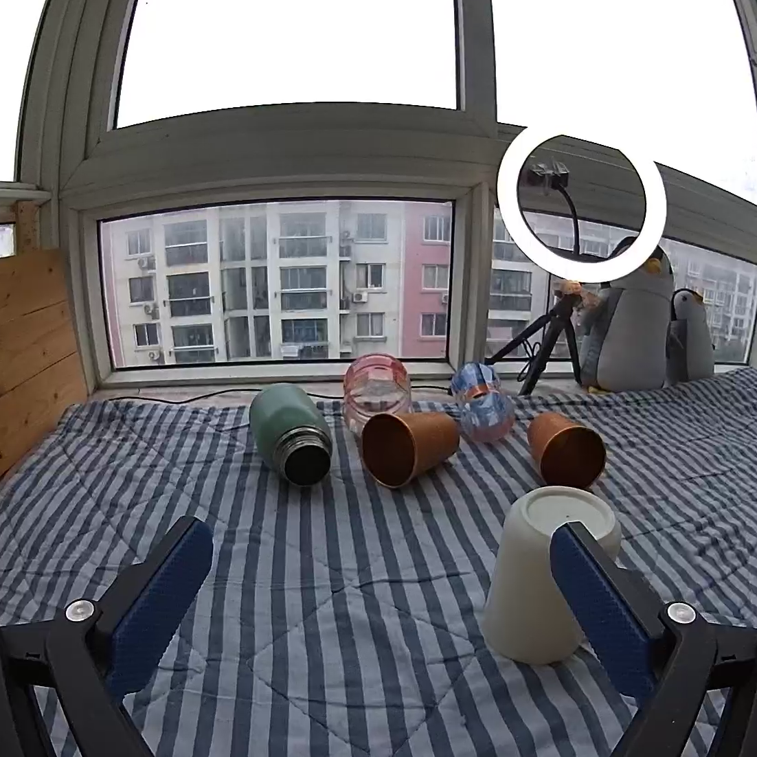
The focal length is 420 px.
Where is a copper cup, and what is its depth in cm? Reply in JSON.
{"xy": [393, 463], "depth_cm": 42.8}
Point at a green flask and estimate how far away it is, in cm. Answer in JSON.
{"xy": [290, 432], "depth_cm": 39.0}
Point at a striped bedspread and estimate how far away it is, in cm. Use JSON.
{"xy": [328, 671], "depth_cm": 21.7}
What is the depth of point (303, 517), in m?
0.36
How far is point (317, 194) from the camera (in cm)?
61.8
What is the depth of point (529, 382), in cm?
62.8
